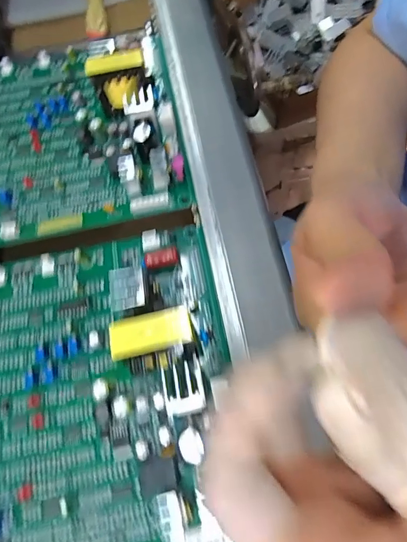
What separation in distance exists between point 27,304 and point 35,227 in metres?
0.056

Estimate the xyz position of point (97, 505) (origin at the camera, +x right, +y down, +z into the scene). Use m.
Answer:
(-0.056, 0.120, 0.249)

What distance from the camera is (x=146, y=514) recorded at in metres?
0.245

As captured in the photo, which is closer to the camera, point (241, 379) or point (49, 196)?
point (241, 379)

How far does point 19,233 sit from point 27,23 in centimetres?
38.6

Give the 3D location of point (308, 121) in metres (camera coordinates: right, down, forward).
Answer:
(0.160, -0.232, 0.591)

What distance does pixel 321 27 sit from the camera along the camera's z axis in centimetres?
53.3

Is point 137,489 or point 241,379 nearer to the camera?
point 241,379

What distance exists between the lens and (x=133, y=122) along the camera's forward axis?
286mm

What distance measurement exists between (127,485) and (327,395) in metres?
0.159

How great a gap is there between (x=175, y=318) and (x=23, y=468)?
0.402ft

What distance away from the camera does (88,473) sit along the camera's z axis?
0.831 ft

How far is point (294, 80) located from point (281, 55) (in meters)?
0.180

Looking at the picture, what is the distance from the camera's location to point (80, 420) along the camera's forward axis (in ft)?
0.856

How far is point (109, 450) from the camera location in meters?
0.255

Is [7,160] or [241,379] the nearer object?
[241,379]

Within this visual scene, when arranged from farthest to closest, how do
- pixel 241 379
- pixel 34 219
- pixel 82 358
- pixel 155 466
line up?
1. pixel 34 219
2. pixel 82 358
3. pixel 155 466
4. pixel 241 379

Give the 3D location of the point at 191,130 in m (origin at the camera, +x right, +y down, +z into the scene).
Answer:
(-0.010, -0.113, 0.308)

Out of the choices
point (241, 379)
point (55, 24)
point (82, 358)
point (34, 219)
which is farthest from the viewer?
point (55, 24)

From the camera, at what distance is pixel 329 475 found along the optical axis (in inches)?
5.75

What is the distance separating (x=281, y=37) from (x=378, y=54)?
1.226 ft

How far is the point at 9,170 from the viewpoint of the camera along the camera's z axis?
0.315 meters

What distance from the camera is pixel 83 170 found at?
310mm
